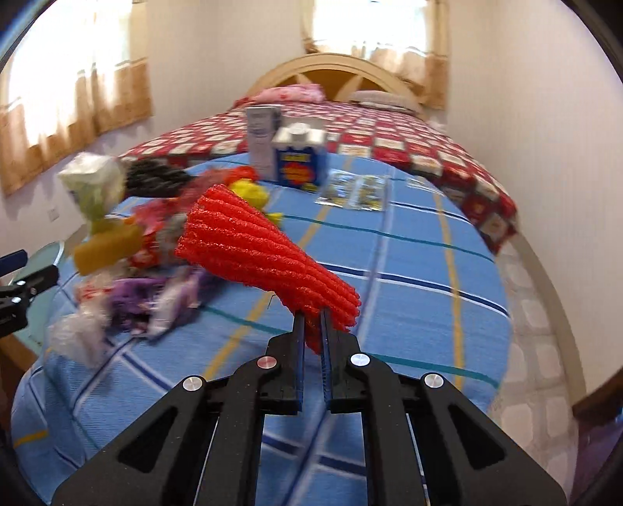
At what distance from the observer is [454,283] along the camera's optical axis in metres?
0.197

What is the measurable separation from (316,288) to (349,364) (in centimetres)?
5.0

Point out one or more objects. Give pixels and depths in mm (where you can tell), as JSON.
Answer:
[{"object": "blue milk carton", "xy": [300, 164], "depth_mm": 345}, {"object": "red foam net", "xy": [265, 249]}, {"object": "taller white box", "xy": [263, 136], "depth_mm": 347}, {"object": "yellow mesh scrap", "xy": [253, 191]}]

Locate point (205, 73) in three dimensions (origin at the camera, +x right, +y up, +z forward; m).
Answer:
(-1.244, 2.206, 2.095)

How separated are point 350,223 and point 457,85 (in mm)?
2605

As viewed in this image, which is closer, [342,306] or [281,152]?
[342,306]

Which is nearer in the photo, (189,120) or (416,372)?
(416,372)

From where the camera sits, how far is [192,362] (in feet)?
0.467

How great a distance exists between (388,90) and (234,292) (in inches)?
98.99

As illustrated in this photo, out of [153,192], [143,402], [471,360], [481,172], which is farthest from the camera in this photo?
[481,172]

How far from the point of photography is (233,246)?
0.327 feet

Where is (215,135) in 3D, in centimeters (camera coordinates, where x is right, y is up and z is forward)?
(-35.9, 46.4, 79.5)

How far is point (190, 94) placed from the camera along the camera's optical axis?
202.8cm

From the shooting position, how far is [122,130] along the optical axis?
139.6cm

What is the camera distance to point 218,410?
2.30 inches

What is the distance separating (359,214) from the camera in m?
0.298

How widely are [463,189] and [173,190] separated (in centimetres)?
63.1

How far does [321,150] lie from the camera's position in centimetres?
32.6
